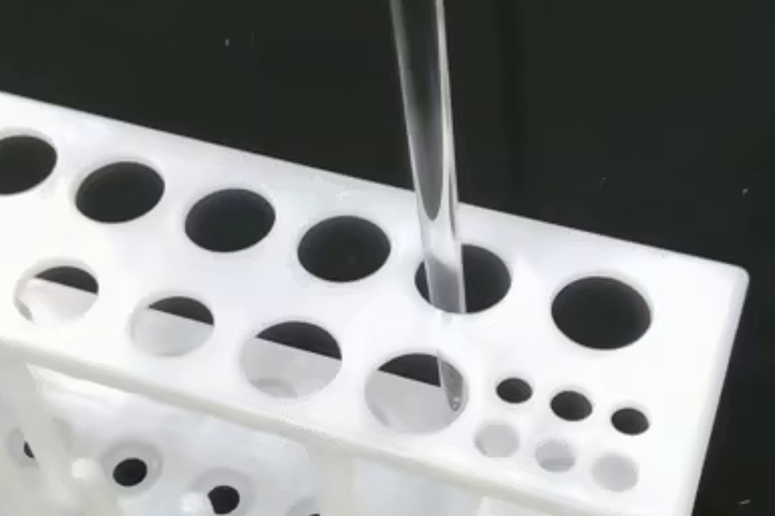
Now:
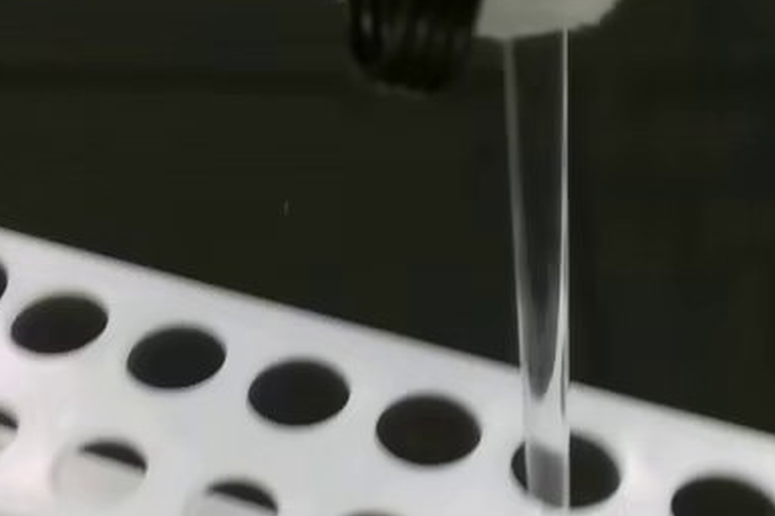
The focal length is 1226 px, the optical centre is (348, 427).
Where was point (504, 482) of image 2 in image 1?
[409, 293]
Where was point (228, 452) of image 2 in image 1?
[167, 275]
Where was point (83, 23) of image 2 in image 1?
out of view
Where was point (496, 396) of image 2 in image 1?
[401, 218]
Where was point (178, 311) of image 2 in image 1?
[119, 150]
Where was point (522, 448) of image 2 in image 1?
[423, 262]
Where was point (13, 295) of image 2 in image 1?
out of view
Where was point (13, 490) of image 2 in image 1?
out of view
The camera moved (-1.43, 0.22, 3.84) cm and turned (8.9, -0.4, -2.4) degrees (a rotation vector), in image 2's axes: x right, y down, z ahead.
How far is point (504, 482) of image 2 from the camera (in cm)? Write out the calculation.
Same point in image 1: (409, 293)
Lens distortion: small
Corrected for the turn = (409, 293) rotated by (-8.9, 0.4, 2.4) degrees = (419, 487)
Disparity in x = 419 − 504 = -85 px
Pixels from centre = 419 − 348 = 71 px
Depth = (focal length × move right − pixels from centre × move ahead) / disparity = (1226 × (-1.43) − 71 × 3.84) / (-85) = (-1753.18 − 272.64) / (-85) = -2025.82 / (-85) = 23.8 cm
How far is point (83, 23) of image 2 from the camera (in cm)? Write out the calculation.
Same point in image 1: out of view, so can't triangulate
Estimated depth ≈ 49.9 cm
